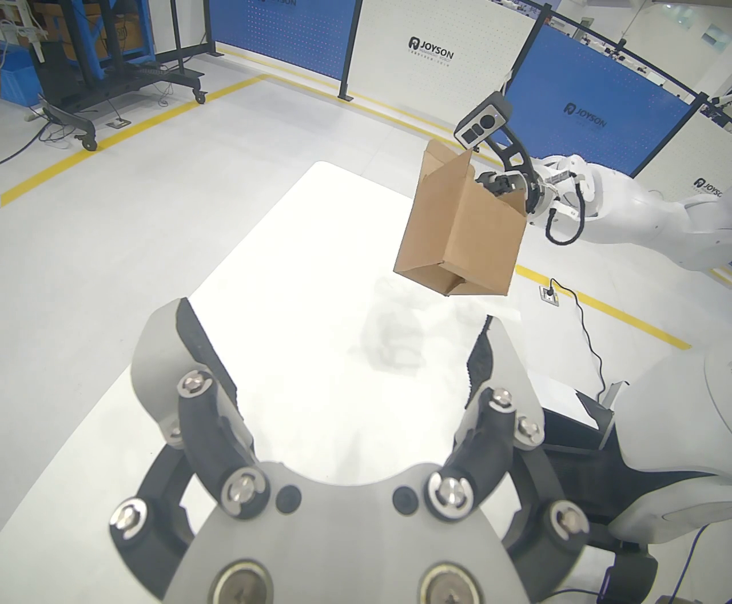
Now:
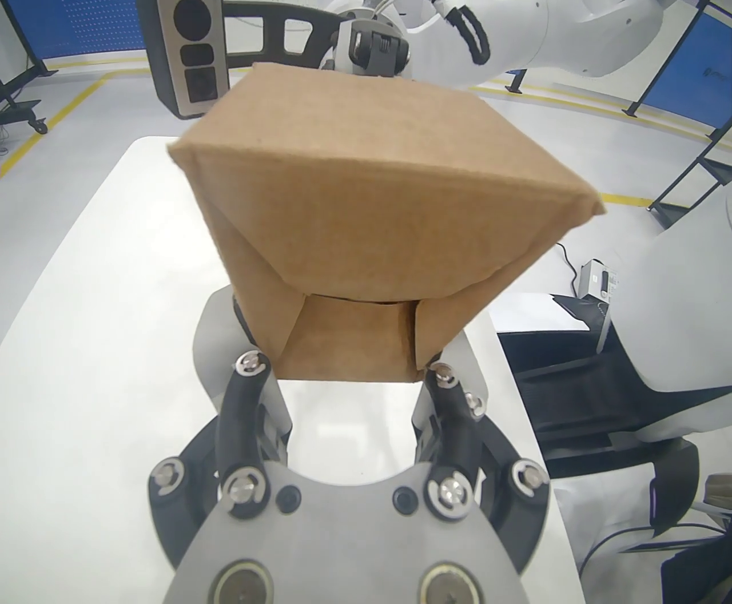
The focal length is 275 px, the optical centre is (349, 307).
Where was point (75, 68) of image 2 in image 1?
[237, 58]
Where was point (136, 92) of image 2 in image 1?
[284, 100]
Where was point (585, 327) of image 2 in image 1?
[595, 426]
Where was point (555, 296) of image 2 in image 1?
[578, 392]
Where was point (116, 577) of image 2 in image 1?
[273, 421]
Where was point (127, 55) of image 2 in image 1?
[281, 65]
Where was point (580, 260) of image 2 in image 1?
[612, 378]
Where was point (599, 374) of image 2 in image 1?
[594, 465]
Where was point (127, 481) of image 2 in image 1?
[291, 371]
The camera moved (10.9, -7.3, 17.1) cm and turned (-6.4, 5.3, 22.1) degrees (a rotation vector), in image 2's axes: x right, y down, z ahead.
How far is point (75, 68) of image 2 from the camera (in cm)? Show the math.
Match in image 1: (237, 58)
Lens distortion: too large to triangulate
Depth ≈ 215.8 cm
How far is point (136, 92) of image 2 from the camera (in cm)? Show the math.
Match in image 1: (284, 100)
Lens distortion: too large to triangulate
Depth ≈ 191.1 cm
